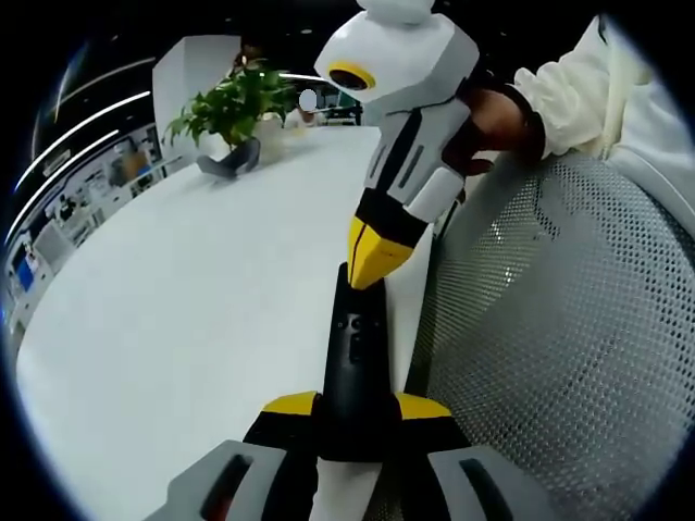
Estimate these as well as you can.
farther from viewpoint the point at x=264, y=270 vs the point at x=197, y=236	The point at x=197, y=236
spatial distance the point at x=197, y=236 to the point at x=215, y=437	27.3 cm
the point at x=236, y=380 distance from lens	12.5 cm
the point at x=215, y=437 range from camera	9.1 cm
